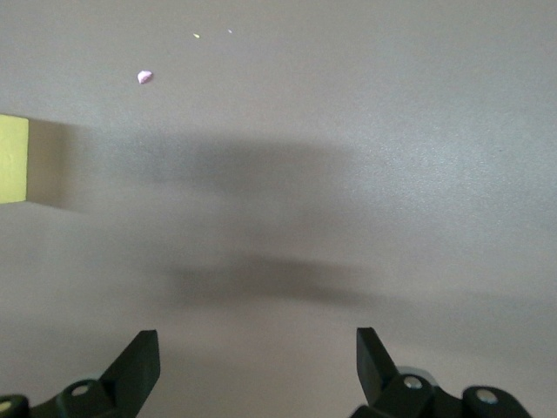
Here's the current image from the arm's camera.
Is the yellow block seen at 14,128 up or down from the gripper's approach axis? Up
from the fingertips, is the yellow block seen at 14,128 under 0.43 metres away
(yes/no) Yes
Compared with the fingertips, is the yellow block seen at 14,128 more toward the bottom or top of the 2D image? Top
